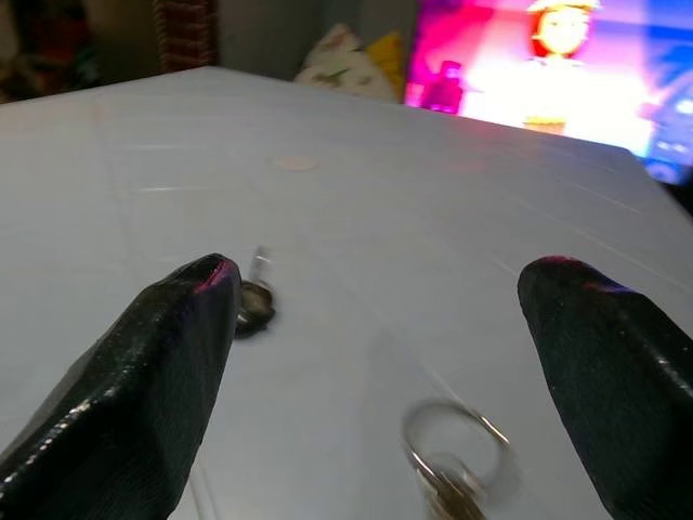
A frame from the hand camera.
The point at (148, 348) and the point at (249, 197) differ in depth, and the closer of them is the point at (148, 348).
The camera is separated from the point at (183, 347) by 0.07 m.
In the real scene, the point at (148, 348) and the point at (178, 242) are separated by 0.25 m, point to point.
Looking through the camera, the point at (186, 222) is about 0.32 m away.
